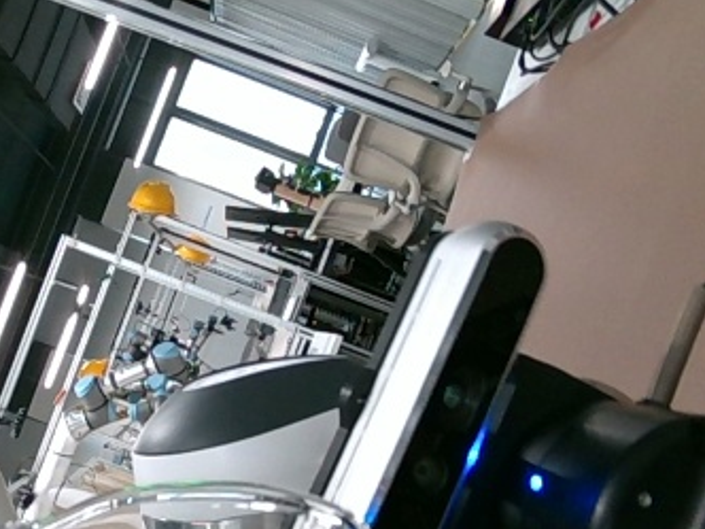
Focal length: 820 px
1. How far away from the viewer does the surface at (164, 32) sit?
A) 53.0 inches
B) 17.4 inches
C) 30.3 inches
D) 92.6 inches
A
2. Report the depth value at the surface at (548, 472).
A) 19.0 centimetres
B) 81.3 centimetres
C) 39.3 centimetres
A
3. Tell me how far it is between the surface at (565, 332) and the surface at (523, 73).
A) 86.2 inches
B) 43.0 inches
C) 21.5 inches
C
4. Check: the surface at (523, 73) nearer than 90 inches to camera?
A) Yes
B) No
A
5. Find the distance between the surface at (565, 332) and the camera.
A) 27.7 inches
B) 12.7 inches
A
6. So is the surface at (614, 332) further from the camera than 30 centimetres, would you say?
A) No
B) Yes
B
